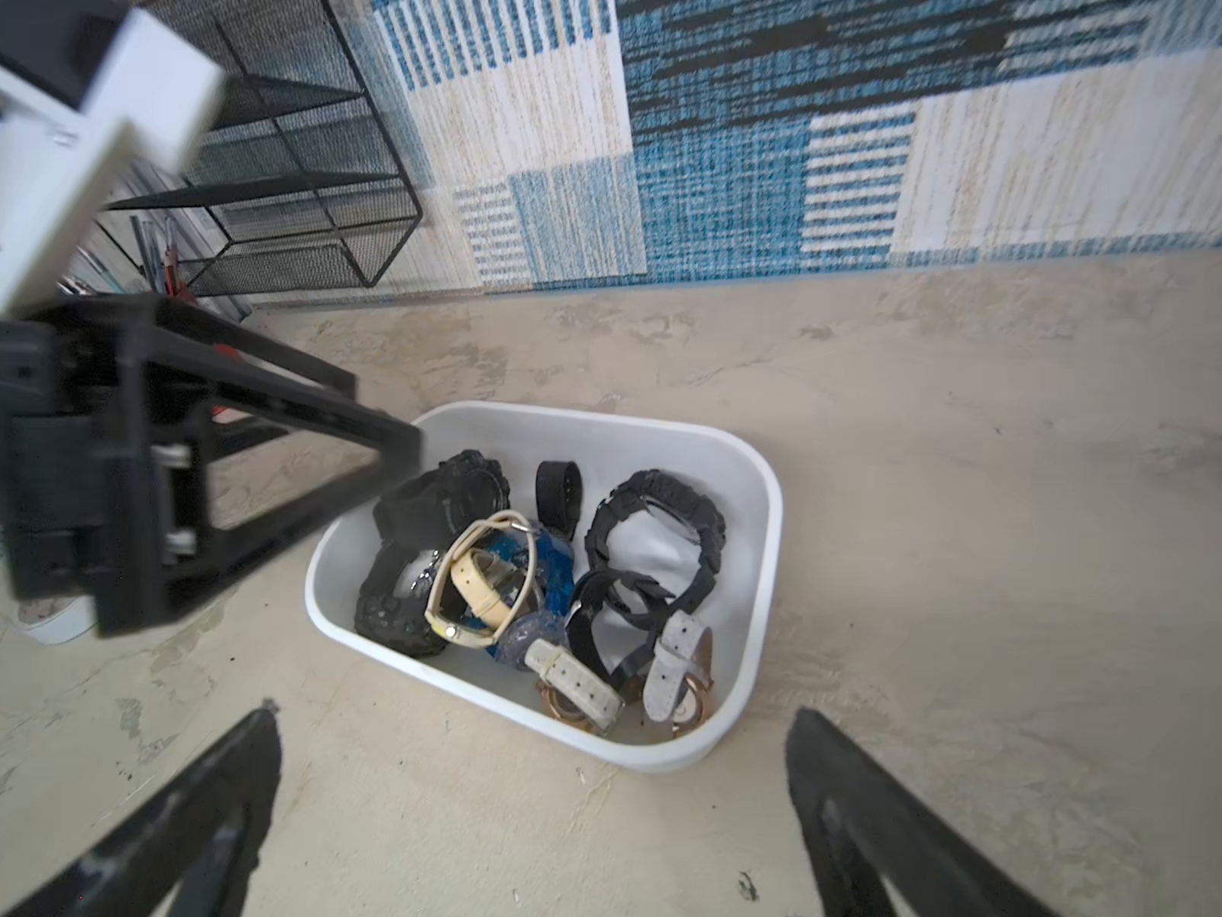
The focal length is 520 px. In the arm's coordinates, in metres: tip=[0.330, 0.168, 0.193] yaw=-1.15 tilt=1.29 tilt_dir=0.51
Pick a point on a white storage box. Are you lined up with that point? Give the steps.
White storage box: pixel (520, 434)
Spot straight below the gripper: (661, 910)
Offset right in the picture ≈ -0.050 m
Offset up in the picture ≈ 0.231 m
Picture right, in the arm's axes = (cos(yaw), sin(yaw)) = (cos(-1.15), sin(-1.15)) = (0.408, -0.913)
Picture up, in the arm's axes = (-sin(yaw), cos(yaw)) = (0.913, 0.408)
Move = offset right · picture right + offset up · picture up = -0.050 · (0.408, -0.913) + 0.231 · (0.913, 0.408) = (0.191, 0.140) m
Target = tip + move = (0.330, 0.168) + (0.191, 0.140) = (0.521, 0.308) m
Distance to move = √(0.191² + 0.140²) = 0.237 m
Lined up (within 0.02 m)? 0.237 ≥ 0.02, so no
